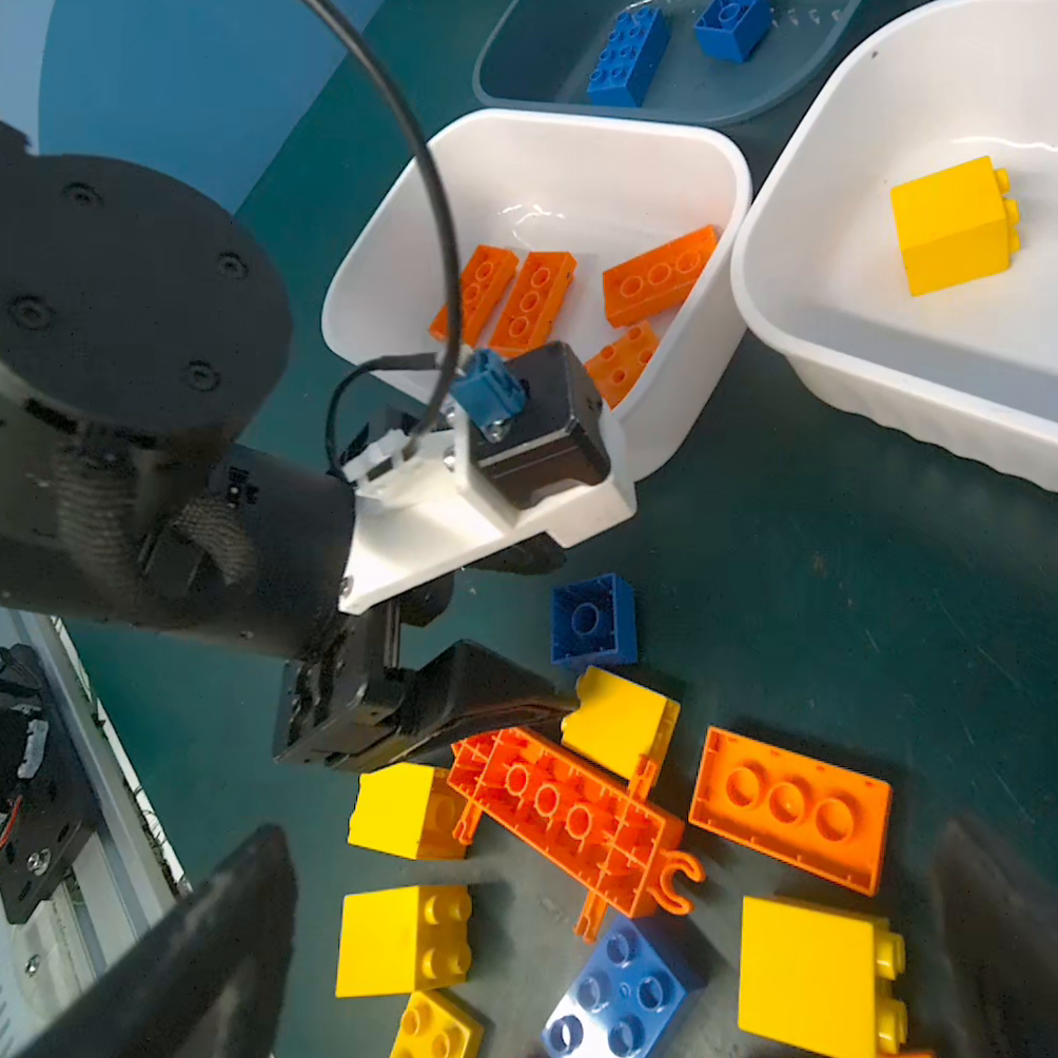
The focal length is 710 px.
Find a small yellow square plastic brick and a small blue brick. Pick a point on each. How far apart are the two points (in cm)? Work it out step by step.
Small yellow square plastic brick: at (821, 962), depth ≈ 20.6 cm
Small blue brick: at (639, 36), depth ≈ 45.2 cm
Difference across the image ≈ 38.9 cm
Depth difference = 45.2 - 20.6 = 24.6 cm
Total distance = sqrt(difference across the image^2 + depth difference^2) = sqrt(38.9^2 + 24.6^2) = 46.0 cm
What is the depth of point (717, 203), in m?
0.347
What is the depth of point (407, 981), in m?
0.263
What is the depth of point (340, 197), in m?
0.605
